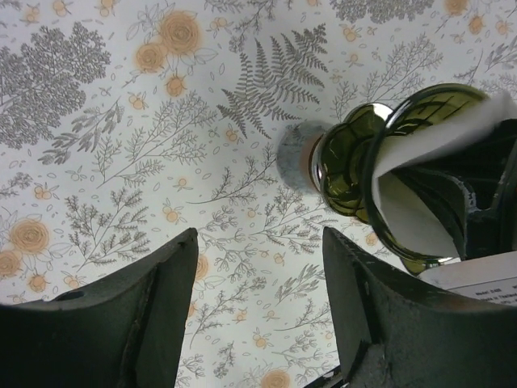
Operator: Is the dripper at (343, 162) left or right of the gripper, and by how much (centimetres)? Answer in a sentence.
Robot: Measured sideways from the fingers, the position of the dripper at (343, 162) is 6.1 cm to the right.
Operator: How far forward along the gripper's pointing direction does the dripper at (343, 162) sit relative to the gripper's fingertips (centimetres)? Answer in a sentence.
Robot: The dripper at (343, 162) lies ahead of the gripper tips, along the gripper axis, by 8.6 cm.
